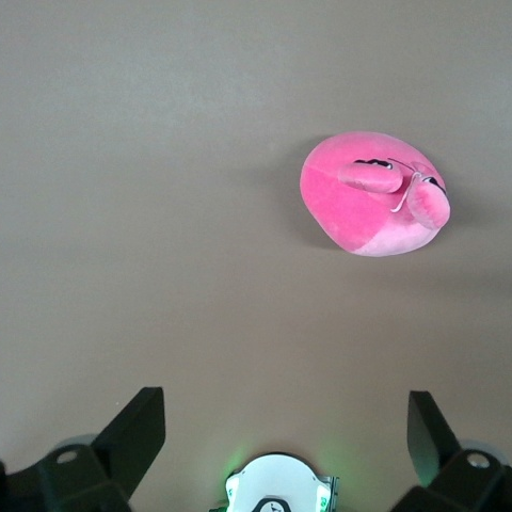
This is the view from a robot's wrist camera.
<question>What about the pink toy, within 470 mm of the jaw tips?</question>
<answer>Yes.</answer>
